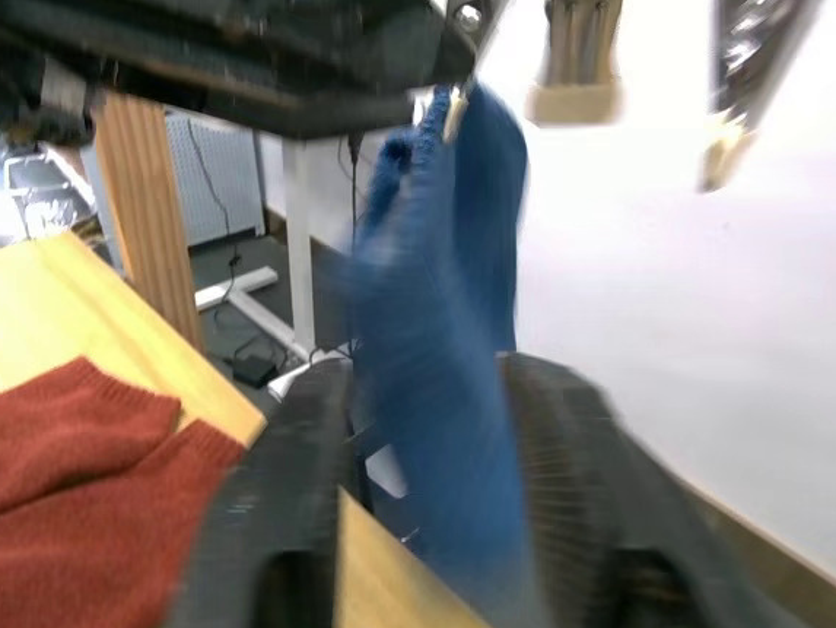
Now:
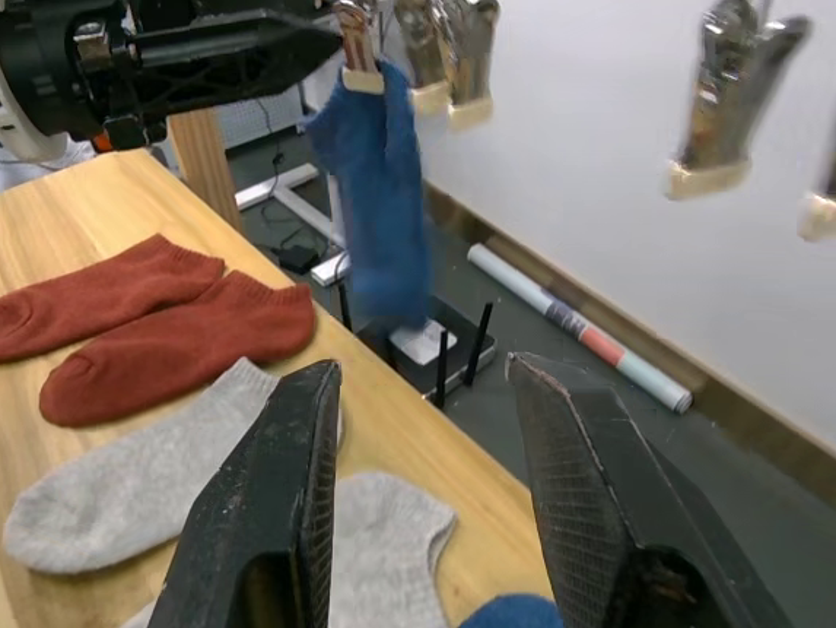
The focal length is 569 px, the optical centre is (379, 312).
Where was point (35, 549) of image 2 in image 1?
out of view
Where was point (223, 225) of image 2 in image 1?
[182, 344]
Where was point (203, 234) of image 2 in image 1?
[151, 357]
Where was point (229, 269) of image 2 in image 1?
[189, 417]
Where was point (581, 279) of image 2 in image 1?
hidden
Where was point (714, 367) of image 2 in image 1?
[730, 505]
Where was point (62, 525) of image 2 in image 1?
out of view
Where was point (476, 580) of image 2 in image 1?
out of view
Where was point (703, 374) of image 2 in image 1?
[722, 514]
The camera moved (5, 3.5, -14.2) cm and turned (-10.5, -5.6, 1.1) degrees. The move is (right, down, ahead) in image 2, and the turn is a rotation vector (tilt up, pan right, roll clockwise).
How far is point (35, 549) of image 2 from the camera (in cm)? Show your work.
Match in image 1: out of view, so can't triangulate
Estimated depth: about 29.3 cm
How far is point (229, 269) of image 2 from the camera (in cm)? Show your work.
Match in image 1: (189, 417)
Lens distortion: small
Without the rotation = (189, 417) rotated by (10.5, 5.6, -1.1) degrees = (253, 313)
Parallax in y = 313 - 269 = 44 px
Pixels from centre = 313 - 312 = 1 px
Depth = (focal length * move down - pixels from centre * move ahead) / parallax = (569 * 3.5 - 1 * (-14.2)) / 44 = (1991.5 - (-14.2)) / 44 = 2005.7 / 44 = 45.6 cm
